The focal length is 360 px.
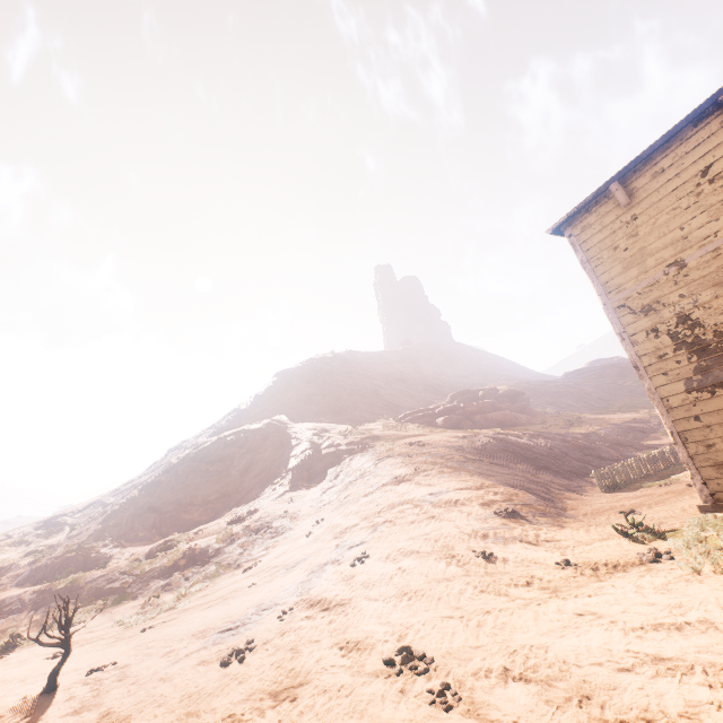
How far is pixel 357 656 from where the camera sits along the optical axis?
598 centimetres

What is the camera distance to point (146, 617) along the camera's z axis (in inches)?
512

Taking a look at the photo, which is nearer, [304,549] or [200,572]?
[304,549]

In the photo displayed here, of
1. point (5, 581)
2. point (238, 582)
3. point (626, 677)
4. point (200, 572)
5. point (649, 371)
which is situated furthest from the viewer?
point (5, 581)

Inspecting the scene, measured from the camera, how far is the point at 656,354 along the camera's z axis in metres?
6.83

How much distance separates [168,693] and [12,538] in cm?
4571

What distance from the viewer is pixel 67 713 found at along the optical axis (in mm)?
6750

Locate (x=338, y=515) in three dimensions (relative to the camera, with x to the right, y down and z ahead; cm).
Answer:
(-104, 695, 1630)

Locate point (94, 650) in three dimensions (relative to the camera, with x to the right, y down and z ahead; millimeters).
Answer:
(-8026, 8671, 10859)

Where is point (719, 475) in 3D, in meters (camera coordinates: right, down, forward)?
(6.07, 1.93, 6.14)

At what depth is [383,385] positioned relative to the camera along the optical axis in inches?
2050

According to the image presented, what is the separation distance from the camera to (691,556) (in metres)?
6.86

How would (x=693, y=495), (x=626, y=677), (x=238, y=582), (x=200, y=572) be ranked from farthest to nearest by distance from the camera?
(x=200, y=572)
(x=238, y=582)
(x=693, y=495)
(x=626, y=677)

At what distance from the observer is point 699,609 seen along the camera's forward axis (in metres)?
5.12

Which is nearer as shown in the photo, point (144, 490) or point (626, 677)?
point (626, 677)

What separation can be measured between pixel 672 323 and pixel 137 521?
104ft

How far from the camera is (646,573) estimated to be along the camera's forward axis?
677cm

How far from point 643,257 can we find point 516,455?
15.7 meters

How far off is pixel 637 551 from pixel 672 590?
2.40 m

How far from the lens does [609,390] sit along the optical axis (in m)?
51.9

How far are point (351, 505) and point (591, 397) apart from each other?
4608 centimetres

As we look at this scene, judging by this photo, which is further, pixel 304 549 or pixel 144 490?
pixel 144 490

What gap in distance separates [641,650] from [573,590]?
7.93 feet
